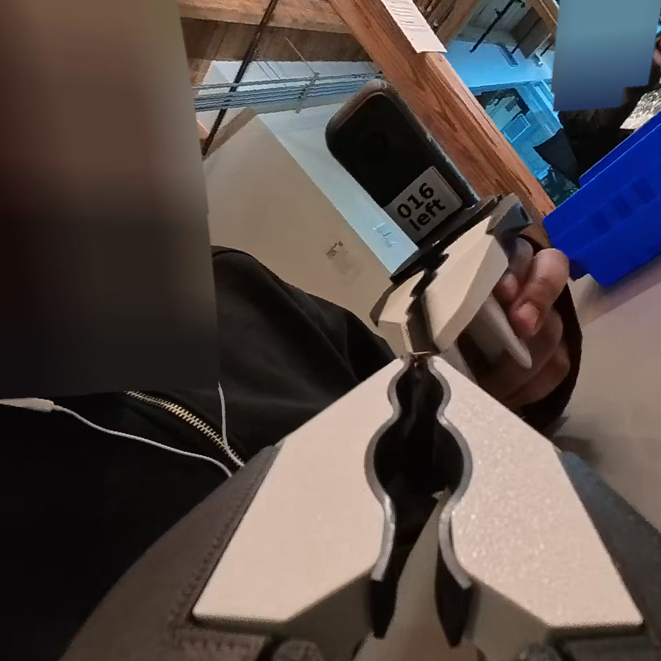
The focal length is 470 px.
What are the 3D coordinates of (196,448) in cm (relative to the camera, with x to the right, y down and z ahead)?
(-7.7, 7.3, 29.4)

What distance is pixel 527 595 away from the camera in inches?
2.29

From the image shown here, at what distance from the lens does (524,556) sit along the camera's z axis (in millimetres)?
64

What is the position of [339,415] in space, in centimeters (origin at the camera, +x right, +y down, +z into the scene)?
(0.3, 2.0, 10.4)

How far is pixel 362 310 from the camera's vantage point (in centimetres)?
457.3

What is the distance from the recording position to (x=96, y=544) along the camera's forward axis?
248mm

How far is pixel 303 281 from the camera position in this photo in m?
4.58

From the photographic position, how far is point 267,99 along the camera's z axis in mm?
4497

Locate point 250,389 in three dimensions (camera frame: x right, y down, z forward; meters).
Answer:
(-0.054, 0.045, 0.349)

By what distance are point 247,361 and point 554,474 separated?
0.30 metres

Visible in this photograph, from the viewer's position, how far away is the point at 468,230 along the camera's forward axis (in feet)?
0.78

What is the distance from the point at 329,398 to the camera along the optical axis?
15.24 inches

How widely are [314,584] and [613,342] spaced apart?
363 mm

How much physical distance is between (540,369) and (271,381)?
197mm

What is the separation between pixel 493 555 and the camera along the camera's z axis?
65 millimetres
